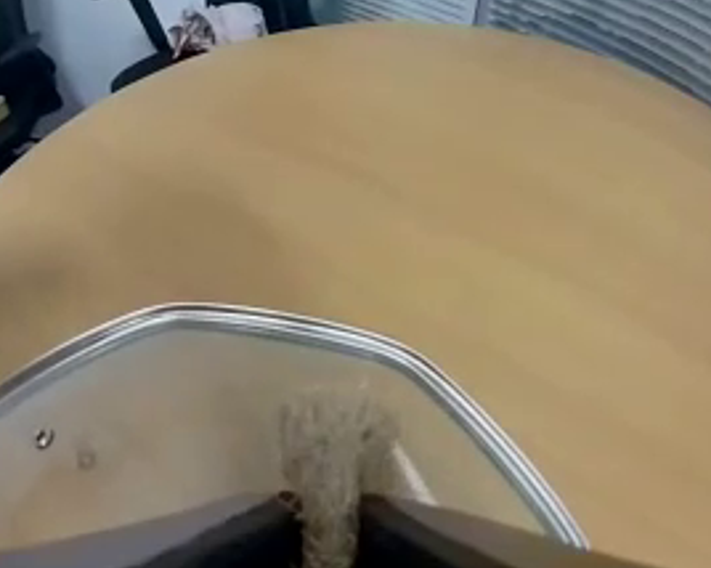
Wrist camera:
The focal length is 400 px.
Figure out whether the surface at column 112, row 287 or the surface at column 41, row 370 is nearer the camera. The surface at column 41, row 370
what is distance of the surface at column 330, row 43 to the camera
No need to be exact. 44cm
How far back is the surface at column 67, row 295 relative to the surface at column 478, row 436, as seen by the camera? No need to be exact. 4cm
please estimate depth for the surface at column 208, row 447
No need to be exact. 15cm
